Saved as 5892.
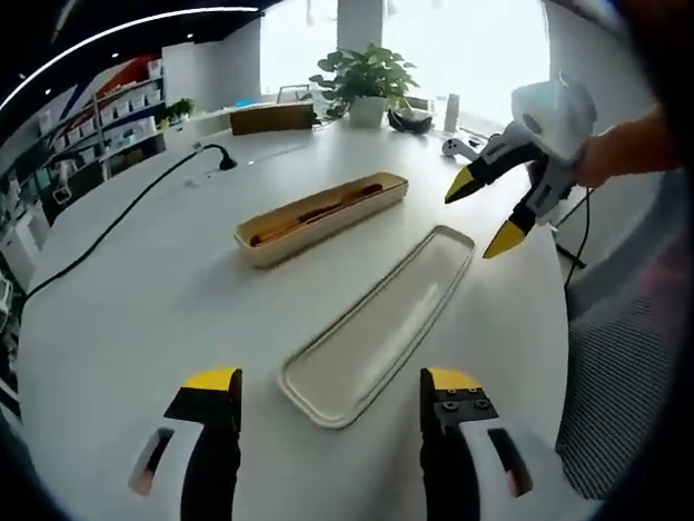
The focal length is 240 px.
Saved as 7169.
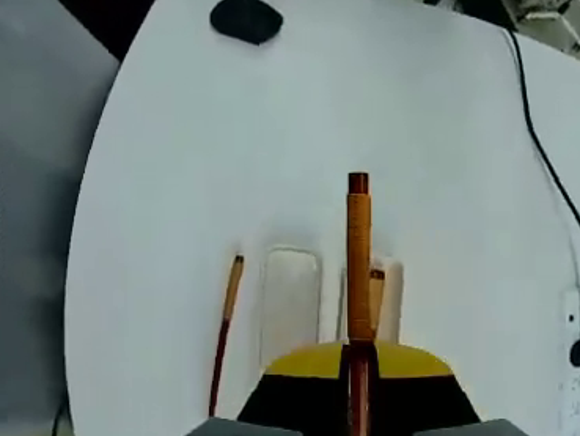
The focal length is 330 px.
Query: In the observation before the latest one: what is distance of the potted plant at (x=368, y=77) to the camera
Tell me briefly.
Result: Its depth is about 0.683 m.
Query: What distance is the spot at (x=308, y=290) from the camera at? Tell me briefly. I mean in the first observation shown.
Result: The camera is 0.189 m from the spot at (x=308, y=290).
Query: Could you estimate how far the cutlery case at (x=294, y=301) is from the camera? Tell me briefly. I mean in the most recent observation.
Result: About 0.298 m.
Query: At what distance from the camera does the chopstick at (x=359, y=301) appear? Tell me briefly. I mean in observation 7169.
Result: The camera is 0.123 m from the chopstick at (x=359, y=301).
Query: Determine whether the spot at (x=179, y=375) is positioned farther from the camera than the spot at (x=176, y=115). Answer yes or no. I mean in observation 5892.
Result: no
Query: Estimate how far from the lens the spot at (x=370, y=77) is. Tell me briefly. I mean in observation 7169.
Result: It's 0.370 m away.
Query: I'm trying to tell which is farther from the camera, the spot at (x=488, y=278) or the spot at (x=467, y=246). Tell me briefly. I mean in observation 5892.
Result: The spot at (x=467, y=246) is more distant.
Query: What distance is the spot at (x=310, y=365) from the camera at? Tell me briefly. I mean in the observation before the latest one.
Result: That's 0.140 m.
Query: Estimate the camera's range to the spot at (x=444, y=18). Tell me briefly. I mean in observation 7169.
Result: 0.417 m or so.
